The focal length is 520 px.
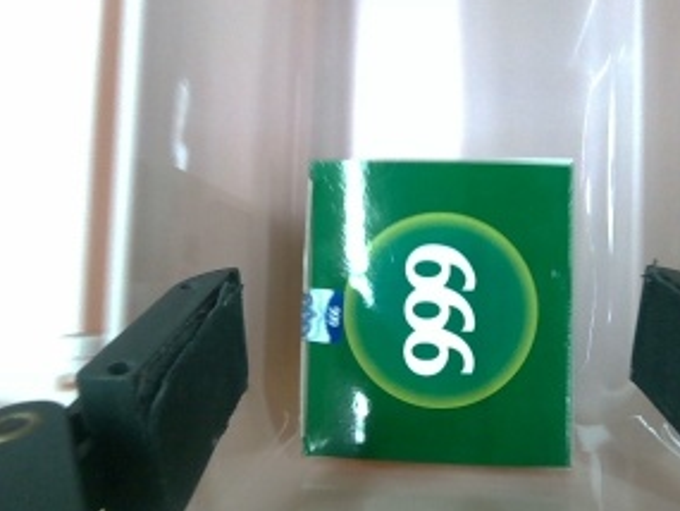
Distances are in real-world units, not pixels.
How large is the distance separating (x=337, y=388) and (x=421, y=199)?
6.1 cm

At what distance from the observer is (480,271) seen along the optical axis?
149 mm

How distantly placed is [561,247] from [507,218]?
0.70 inches

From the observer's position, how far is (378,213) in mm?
156

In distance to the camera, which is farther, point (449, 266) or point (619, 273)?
point (619, 273)

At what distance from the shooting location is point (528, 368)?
144 millimetres

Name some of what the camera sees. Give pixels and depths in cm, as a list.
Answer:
- green box (437, 311): 15.0 cm

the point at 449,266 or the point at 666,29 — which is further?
the point at 666,29

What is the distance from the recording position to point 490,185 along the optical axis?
151 millimetres

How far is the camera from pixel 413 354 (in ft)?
0.493

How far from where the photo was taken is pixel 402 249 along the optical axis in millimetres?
154

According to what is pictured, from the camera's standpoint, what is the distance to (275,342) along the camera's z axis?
0.239 meters

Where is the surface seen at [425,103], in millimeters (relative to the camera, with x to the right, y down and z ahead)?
(40, -71, 241)

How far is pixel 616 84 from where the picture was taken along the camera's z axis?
0.742 ft

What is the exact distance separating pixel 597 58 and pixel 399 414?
187mm

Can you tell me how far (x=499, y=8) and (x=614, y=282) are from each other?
0.452ft

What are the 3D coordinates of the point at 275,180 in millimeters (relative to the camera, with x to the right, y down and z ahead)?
(-30, -35, 248)
